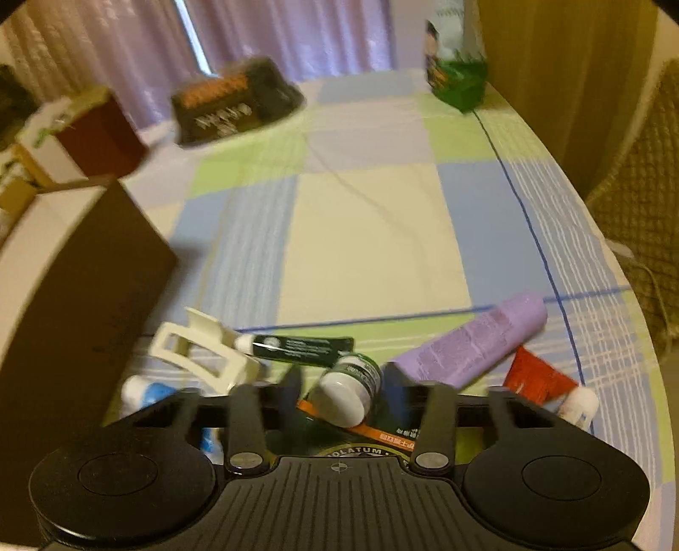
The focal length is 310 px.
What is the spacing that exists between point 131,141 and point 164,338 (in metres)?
0.393

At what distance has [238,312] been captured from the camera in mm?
251

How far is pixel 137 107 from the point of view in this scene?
113.2 centimetres

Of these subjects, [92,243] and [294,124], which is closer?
[92,243]

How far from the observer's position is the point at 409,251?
252 millimetres

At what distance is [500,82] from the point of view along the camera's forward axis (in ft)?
1.505

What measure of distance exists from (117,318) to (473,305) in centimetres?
29.0

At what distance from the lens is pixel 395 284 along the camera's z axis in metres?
0.239

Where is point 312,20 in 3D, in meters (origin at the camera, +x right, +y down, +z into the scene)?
(-0.108, -1.108, 0.932)

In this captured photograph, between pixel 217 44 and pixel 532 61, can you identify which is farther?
pixel 217 44

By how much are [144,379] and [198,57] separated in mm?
1426

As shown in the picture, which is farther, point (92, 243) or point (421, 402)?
point (92, 243)

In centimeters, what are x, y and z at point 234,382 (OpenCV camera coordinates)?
(-6.7, 5.8, 19.3)

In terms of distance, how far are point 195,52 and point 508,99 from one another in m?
1.258

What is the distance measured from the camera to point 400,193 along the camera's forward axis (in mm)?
287

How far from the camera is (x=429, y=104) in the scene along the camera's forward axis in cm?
36.6

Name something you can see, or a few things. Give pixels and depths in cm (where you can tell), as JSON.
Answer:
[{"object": "white clip", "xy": [199, 352]}, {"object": "purple tube", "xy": [475, 343], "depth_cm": 18.5}, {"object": "blue-white tube", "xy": [144, 391], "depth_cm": 19.5}, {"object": "dark green tube", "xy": [296, 349], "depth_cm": 21.6}, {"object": "white lid", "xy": [349, 389], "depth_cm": 15.9}, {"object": "red tube", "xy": [539, 379], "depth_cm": 15.8}]

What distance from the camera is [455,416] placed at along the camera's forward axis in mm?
78
